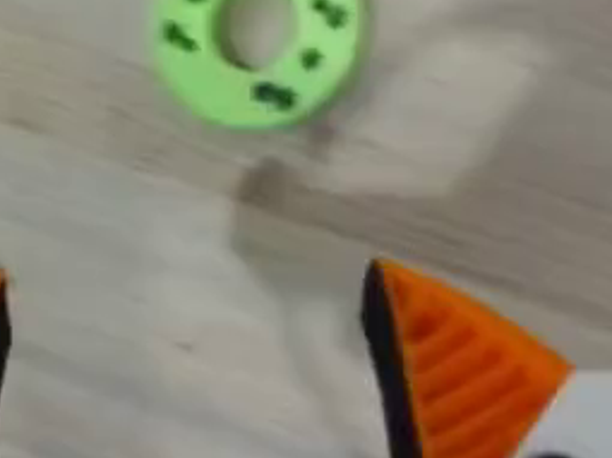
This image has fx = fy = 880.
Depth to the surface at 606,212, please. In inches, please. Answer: 15.0 inches
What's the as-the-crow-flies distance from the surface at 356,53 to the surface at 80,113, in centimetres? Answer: 13.2 centimetres
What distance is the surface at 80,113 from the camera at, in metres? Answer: 0.403 metres
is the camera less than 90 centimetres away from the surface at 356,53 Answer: yes
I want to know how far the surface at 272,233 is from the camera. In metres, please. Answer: 0.400 metres
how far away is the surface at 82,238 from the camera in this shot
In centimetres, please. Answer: 41.3 centimetres
